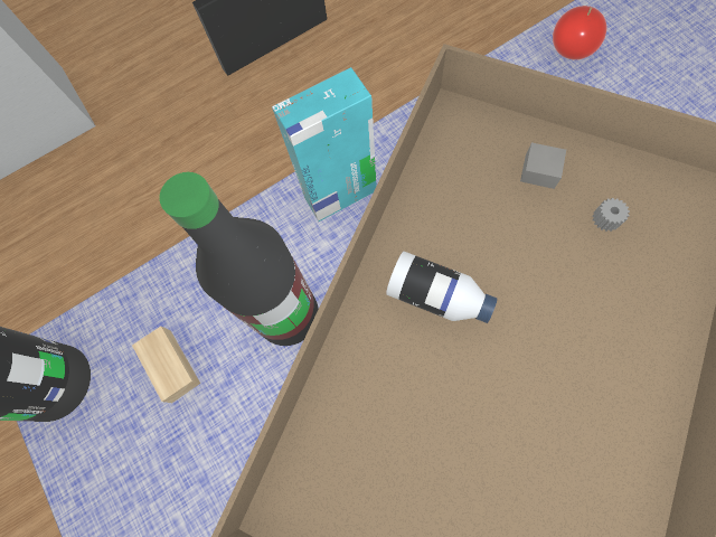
Please estimate how far the box at pixel (330, 142) lies from pixel (378, 349).
about 23.4 cm
please estimate depth for the gear at pixel (611, 214)
about 55.5 cm
Estimate the distance from the camera to the box at pixel (330, 142).
about 46.9 cm
Tell me if the block at pixel (166, 365) is nearer to the camera than 87 cm. True or false?
true
Length of the straight line joining pixel (13, 435) and the bottle at pixel (242, 262)?
about 150.3 cm
